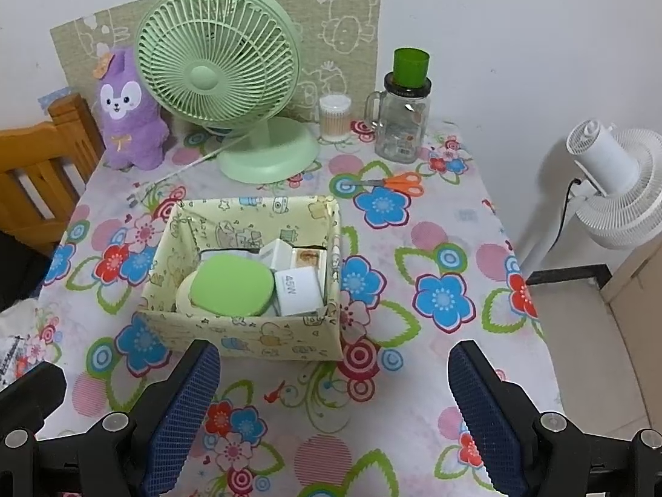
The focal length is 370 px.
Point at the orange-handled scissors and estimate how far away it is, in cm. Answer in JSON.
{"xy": [408, 183], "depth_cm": 57.3}
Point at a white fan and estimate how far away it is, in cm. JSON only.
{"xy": [630, 197], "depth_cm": 56.9}
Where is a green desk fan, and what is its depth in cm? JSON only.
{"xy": [216, 51], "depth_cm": 35.7}
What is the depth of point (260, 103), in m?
0.431
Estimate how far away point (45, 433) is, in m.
0.317
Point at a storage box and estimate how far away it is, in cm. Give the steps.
Position in the image: (304, 221)
Endpoints: (240, 198), (240, 356)
Size in pixels = 356 − 198 = 158 px
True size ≈ 17.5 cm
Distance = focal length × true size ÷ size in pixels = 370 × 17.5 ÷ 158 = 41.0 cm
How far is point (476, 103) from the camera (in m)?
0.671
